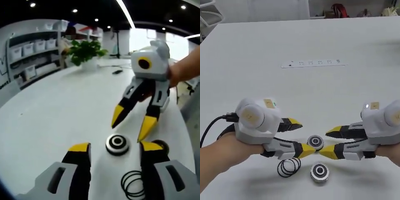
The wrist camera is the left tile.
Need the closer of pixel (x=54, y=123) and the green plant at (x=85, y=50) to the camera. Pixel (x=54, y=123).
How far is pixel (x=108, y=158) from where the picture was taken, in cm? 13.2 cm.
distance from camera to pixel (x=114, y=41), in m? 4.015 m.
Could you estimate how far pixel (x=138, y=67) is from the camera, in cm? 15.1 cm.
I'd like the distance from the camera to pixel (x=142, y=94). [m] 0.193 m.
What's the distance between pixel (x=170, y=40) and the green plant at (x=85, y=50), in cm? 520.0 cm.
